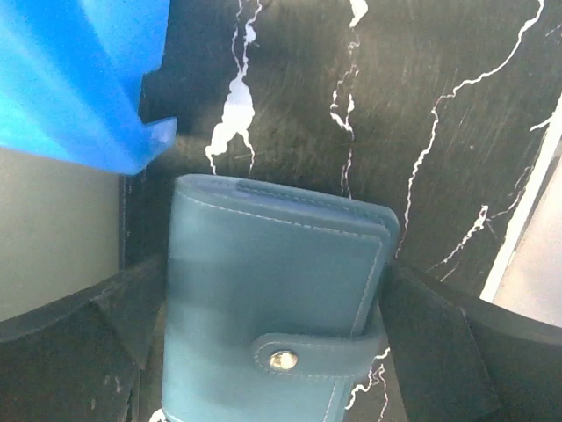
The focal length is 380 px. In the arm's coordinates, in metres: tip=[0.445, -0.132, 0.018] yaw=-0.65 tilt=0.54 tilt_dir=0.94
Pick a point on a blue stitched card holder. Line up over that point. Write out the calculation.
Blue stitched card holder: pixel (282, 250)
Spot straight below the gripper: (268, 263)
Offset right in the picture ≈ 0.005 m
Offset up in the picture ≈ 0.019 m
Picture right, in the arm's axes = (cos(yaw), sin(yaw)) = (cos(-0.65), sin(-0.65)) = (0.796, -0.605)
Picture up, in the arm's axes = (-sin(yaw), cos(yaw)) = (0.605, 0.796)
Move = offset right × picture right + offset up × picture up = 0.005 × (0.796, -0.605) + 0.019 × (0.605, 0.796) = (0.015, 0.012) m
Goal = tip + move = (0.445, -0.132) + (0.015, 0.012) = (0.460, -0.120) m
Distance to move = √(0.015² + 0.012²) = 0.019 m
Lined up before the move (within 0.02 m)? 0.019 < 0.02, so yes
